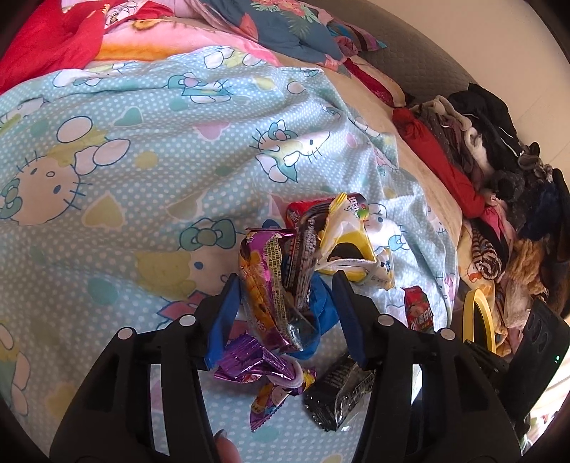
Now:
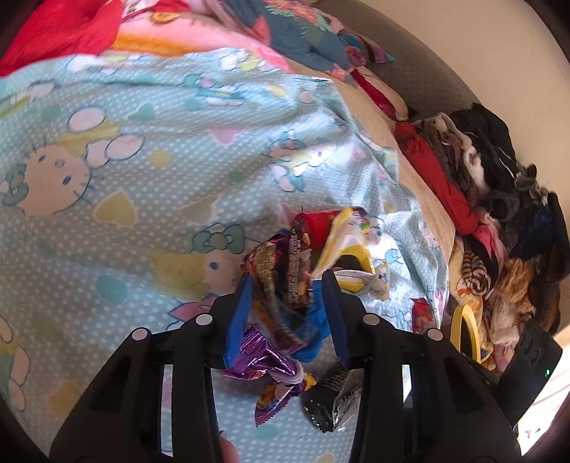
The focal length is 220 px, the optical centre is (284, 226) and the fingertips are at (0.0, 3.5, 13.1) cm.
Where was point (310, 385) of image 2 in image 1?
[309, 383]
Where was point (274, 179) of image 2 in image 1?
[263, 170]
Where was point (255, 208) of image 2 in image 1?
[243, 201]
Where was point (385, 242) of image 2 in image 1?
[388, 228]
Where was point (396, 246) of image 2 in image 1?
[400, 232]
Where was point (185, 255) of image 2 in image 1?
[172, 253]
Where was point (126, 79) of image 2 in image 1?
[111, 87]
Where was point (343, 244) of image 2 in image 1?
[339, 231]
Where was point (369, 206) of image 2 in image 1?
[369, 192]
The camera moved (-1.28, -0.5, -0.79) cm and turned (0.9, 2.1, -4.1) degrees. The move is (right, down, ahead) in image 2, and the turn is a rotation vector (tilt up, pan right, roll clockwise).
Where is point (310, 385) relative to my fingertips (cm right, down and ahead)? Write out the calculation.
Match in image 1: (309, 383)
Lens distortion: too large to triangulate
Depth ~ 11.2 cm
Right of the camera ~ 1.6 cm
Down from the camera ~ 10.0 cm
From the fingertips = (right, down, depth) - fingertips = (1.6, 10.0, 11.2) - (0.0, 3.5, 13.1) = (1.6, 6.5, -1.9) cm
Would the fingertips close on that exact spot? no
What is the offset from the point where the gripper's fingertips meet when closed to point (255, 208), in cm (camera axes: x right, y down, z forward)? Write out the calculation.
Match in image 1: (243, 201)
Lens distortion: small
Without the rotation = (243, 201) rotated by (-0.9, -2.1, 4.1) degrees = (236, 201)
Shift in x = 236 - 255 = -19 px
Pixels from centre = 236 - 284 = -48 px
Depth = (focal length * move right - pixels from centre * move ahead) / shift = (220 * (-1.28) - (-48) * (-0.79)) / (-19) = (-281.6 - 37.92) / (-19) = -319.52 / (-19) = 16.8 cm
Right of the camera = (x - centre x) * depth / focal length = (255 - 284) * 16.8 / 220 = -2.2 cm
Down from the camera = (y - centre y) * depth / focal length = (208 - 226) * 16.8 / 220 = -1.4 cm
From the fingertips = (right, down, depth) - fingertips = (-2.2, -1.4, 16.8) - (0.0, 3.5, 13.1) = (-2.2, -4.9, 3.7) cm
Would the fingertips close on that exact spot? no
